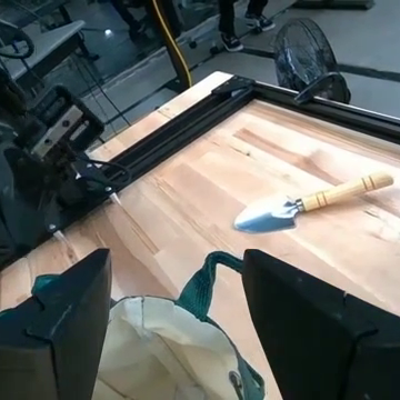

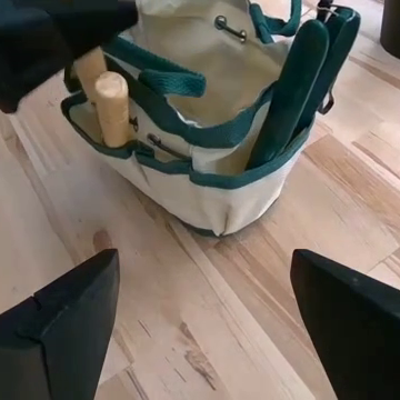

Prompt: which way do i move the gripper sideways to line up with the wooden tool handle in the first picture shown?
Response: right

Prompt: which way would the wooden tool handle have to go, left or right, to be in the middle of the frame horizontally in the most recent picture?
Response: right

